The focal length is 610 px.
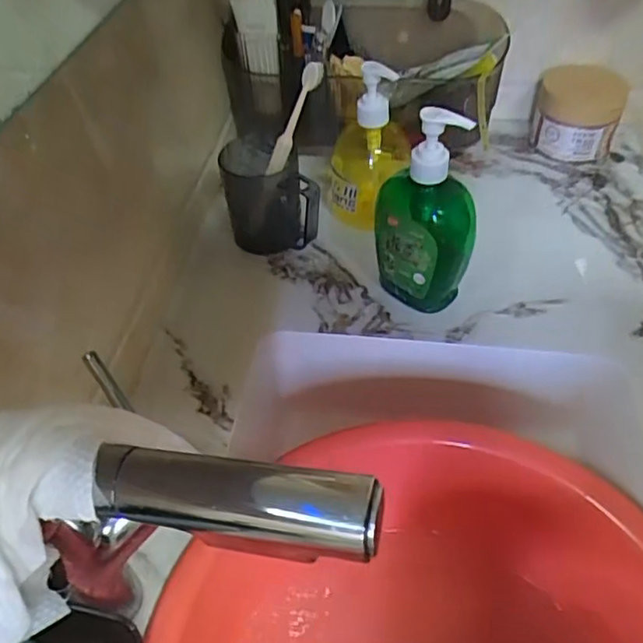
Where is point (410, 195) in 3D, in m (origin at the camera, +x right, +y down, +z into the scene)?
(0.075, -0.106, 0.510)

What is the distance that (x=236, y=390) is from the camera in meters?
0.59

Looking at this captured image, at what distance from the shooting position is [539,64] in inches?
28.91

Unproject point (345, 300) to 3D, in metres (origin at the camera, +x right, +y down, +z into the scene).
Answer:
(0.023, -0.020, 0.596)

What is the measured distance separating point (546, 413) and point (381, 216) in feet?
0.80

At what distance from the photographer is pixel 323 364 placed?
0.58 m

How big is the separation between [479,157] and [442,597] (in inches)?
19.46

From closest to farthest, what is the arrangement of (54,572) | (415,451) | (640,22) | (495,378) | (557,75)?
(54,572) → (415,451) → (495,378) → (640,22) → (557,75)

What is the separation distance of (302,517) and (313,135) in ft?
1.97

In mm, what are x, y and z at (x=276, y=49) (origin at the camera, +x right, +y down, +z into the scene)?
(-51, -310, 693)

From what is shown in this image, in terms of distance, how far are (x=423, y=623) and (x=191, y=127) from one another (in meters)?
0.60

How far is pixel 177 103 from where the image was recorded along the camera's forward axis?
0.73 meters

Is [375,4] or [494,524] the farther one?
[375,4]

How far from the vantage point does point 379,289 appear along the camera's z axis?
60.1 cm

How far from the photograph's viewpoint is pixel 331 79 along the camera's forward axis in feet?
2.28

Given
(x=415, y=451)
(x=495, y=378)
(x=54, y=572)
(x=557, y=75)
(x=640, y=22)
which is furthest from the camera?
(x=557, y=75)

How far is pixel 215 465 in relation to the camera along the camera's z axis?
0.25 meters

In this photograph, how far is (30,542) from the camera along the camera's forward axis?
0.843ft

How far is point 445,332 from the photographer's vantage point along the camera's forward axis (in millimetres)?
563

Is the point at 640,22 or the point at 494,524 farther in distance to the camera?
the point at 640,22

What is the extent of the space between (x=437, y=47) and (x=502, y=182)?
247mm

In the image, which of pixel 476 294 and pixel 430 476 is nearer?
pixel 430 476

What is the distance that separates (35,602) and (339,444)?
0.793 feet
